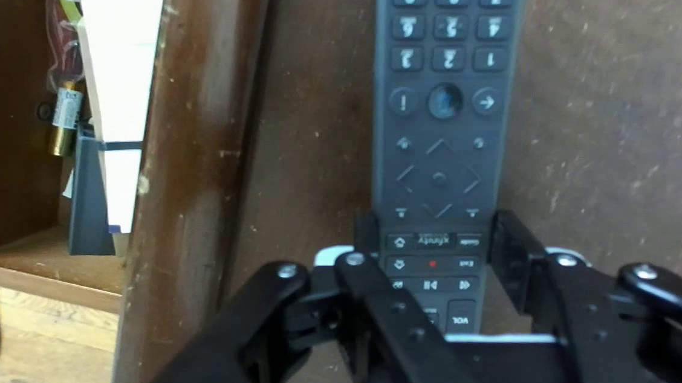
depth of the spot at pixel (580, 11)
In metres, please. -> Looks like 0.169 metres.
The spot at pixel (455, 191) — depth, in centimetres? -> 15.7 centimetres, roughly.
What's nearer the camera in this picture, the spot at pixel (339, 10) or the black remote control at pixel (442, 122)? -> Closer: the black remote control at pixel (442, 122)
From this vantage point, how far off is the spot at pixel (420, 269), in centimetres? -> I'd estimate 16.6 centimetres.
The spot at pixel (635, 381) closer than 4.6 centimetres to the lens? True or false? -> False.
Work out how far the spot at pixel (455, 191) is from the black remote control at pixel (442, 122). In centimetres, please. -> About 2.5 centimetres apart.
